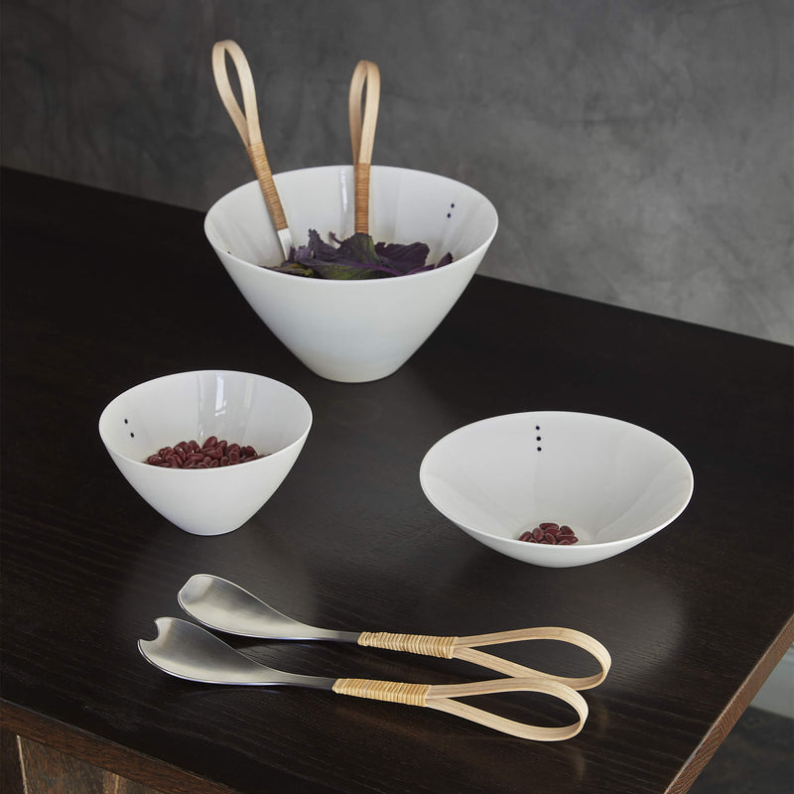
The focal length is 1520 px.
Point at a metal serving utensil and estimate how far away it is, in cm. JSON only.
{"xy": [241, 669], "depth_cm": 96.6}
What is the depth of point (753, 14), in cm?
134.3
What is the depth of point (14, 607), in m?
1.03
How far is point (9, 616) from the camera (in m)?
1.02
